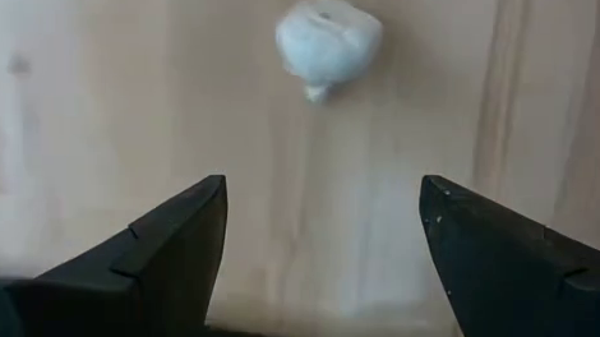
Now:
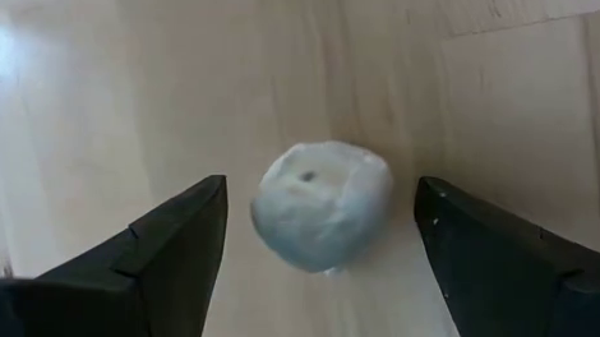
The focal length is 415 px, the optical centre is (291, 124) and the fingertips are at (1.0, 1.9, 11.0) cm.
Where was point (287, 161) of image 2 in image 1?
[311, 3]
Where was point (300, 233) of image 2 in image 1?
[314, 50]
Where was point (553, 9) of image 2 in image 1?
out of view
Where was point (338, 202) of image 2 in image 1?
[346, 37]
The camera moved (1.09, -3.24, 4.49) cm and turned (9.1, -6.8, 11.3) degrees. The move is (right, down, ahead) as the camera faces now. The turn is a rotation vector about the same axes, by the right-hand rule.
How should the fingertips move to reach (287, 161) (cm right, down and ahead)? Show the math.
In image 1: (311, 3)
Lens distortion: small
Without the rotation = (311, 3) rotated by (-9.1, 6.8, -11.3) degrees = (342, 64)
Parallax in y = 64 − 161 = -97 px
Pixels from centre = 64 − 124 = -60 px
Depth = (focal length × move down − pixels from centre × move ahead) / parallax = (415 × (-3.24) − (-60) × 4.49) / (-97) = (-1344.6 − (-269.4)) / (-97) = -1075.2 / (-97) = 11.1 cm
Right of the camera = (x − centre x) × depth / focal length = (287 − 291) × 11.1 / 415 = -0.1 cm
Down from the camera = (y − centre y) × depth / focal length = (161 − 124) × 11.1 / 415 = 1.0 cm
Offset = (right, down, depth) − fingertips = (-0.1, 1.0, 11.1) − (1.0, 1.9, 11.0) = (-1.1, -0.9, 0.1) cm
If I closed now, would that point be between the fingertips? yes
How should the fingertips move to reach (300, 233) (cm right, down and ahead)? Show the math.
In image 1: (314, 50)
Lens distortion: small
Without the rotation = (314, 50) rotated by (-9.1, 6.8, -11.3) degrees = (354, 108)
Parallax in y = 108 − 233 = -125 px
Pixels from centre = 108 − 124 = -16 px
Depth = (focal length × move down − pixels from centre × move ahead) / parallax = (415 × (-3.24) − (-16) × 4.49) / (-125) = (-1344.6 − (-71.84)) / (-125) = -1272.76 / (-125) = 10.2 cm
Right of the camera = (x − centre x) × depth / focal length = (300 − 291) × 10.2 / 415 = 0.2 cm
Down from the camera = (y − centre y) × depth / focal length = (233 − 124) × 10.2 / 415 = 2.7 cm
Offset = (right, down, depth) − fingertips = (0.2, 2.7, 10.2) − (1.0, 1.9, 11.0) = (-0.8, 0.8, -0.8) cm
If I closed now, would that point be between the fingertips? yes
